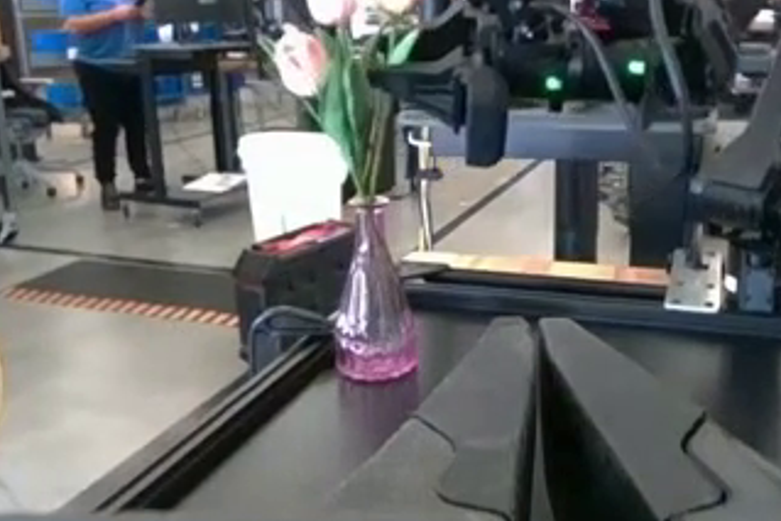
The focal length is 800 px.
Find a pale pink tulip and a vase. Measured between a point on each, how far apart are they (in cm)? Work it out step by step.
Pale pink tulip: at (297, 50), depth ≈ 54.2 cm
Vase: at (373, 319), depth ≈ 62.8 cm
Gap in the image plane ≈ 20.0 cm
Depth gap = 62.8 - 54.2 = 8.6 cm
Straight-line distance = √(gap in the image plane² + depth gap²) = √(20.0² + 8.6²) = 21.8 cm
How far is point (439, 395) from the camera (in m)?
0.079
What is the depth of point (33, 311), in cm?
309.2
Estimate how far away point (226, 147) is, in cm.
481.9
